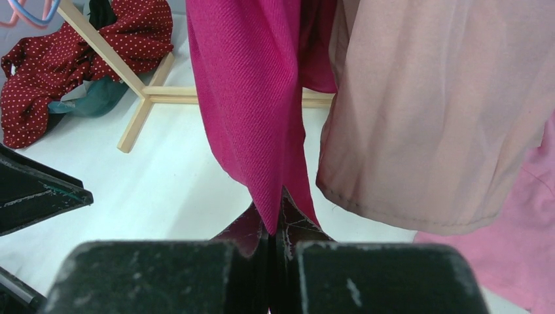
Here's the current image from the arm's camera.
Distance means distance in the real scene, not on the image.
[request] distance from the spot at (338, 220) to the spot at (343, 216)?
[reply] 0.4 inches
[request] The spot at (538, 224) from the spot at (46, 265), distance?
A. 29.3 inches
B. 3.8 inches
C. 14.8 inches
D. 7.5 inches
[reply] A. 29.3 inches
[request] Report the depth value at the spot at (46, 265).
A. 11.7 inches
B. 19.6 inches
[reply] B. 19.6 inches
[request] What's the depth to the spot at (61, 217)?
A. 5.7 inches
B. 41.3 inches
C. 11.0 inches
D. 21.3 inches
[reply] D. 21.3 inches
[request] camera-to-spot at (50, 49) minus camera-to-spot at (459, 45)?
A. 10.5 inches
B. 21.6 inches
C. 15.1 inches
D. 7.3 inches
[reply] B. 21.6 inches
